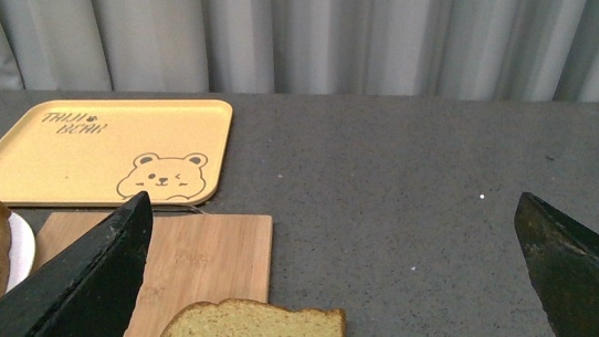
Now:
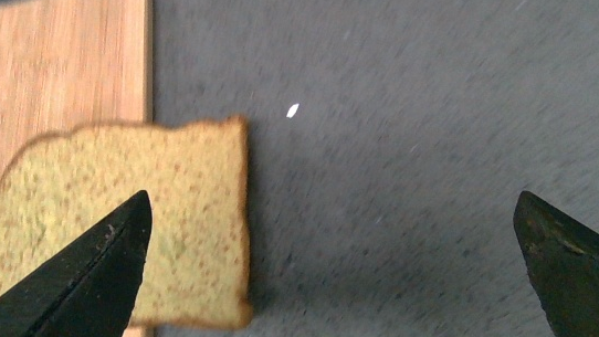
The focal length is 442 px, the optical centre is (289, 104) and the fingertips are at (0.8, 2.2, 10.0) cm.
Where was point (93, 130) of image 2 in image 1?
[235, 304]
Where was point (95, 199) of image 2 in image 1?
out of view
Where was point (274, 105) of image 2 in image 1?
[360, 312]
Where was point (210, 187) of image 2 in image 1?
out of view
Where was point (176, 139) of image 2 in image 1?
[294, 319]
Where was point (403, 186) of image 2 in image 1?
out of view
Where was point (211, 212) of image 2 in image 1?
out of view
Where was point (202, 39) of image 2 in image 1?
[307, 258]
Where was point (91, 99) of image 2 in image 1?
[228, 286]
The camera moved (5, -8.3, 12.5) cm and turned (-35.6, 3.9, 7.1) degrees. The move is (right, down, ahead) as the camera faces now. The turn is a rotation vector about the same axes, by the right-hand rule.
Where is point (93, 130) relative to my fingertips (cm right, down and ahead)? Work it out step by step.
In image 1: (235, 304)
Lens distortion: small
With the camera's turn undone = (235, 304) rotated by (35.6, -3.9, -7.1) degrees = (215, 24)
Shift in x = 215 - 93 = 122 px
Pixels from centre = 215 - 289 = -74 px
Depth = (focal length × move right - pixels from centre × move ahead) / shift = (442 × 5 - (-74) × 12.5) / 122 = (2210 - (-925)) / 122 = 3135 / 122 = 25.7 cm
Right of the camera = (x - centre x) × depth / focal length = (93 - 289) × 25.7 / 442 = -11.4 cm
Down from the camera = (y - centre y) × depth / focal length = (130 - 104) × 25.7 / 442 = 1.5 cm
From the fingertips = (right, down, depth) - fingertips = (-11.4, 1.5, 25.7) - (0.8, 2.2, 10.0) = (-12.2, -0.7, 15.7) cm
Would closing now pinch that exact spot? no
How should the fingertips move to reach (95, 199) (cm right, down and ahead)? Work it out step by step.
In image 1: out of view, so can't triangulate
Estimated depth ≈ 24.1 cm
Right of the camera = (x - centre x) × depth / focal length = (95 - 289) × 24.1 / 442 = -10.6 cm
Down from the camera = (y - centre y) × depth / focal length = (199 - 104) × 24.1 / 442 = 5.2 cm
From the fingertips = (right, down, depth) - fingertips = (-10.6, 5.2, 24.1) - (0.8, 2.2, 10.0) = (-11.4, 3.0, 14.1) cm
Would closing now pinch that exact spot? no
